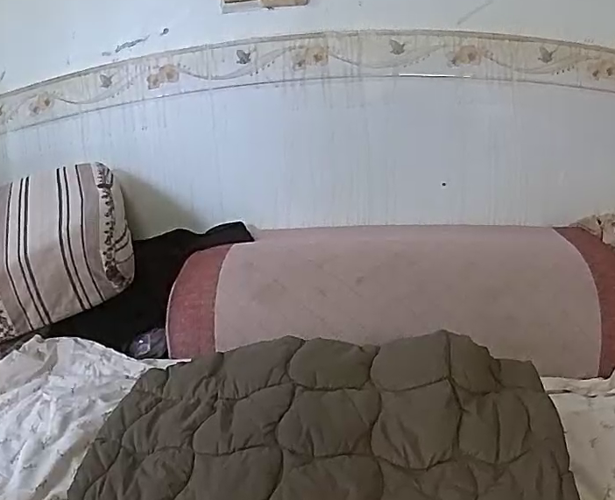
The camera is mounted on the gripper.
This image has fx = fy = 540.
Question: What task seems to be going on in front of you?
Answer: No action is clearly under way, but it may involve handling or folding the quilted item on the bed.

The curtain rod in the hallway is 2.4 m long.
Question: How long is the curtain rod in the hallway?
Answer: 2.4 m

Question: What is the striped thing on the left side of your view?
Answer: A pillow or cushion

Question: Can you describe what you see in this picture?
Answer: A dark quilted item lies on pale patterned bedding, with a large pink bolster-like object, a striped cushion and some black fabric behind it, against a pale wall with a decorative border.

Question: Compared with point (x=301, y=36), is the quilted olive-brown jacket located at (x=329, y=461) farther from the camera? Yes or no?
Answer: no

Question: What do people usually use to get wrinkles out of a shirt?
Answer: An iron

